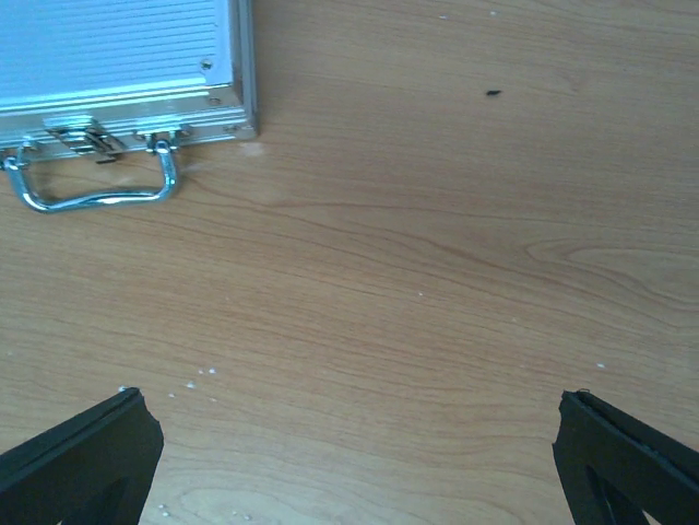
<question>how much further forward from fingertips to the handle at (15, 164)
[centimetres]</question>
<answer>19</answer>
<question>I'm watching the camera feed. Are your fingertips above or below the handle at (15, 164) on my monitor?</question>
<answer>below</answer>
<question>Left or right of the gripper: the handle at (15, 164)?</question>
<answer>left</answer>
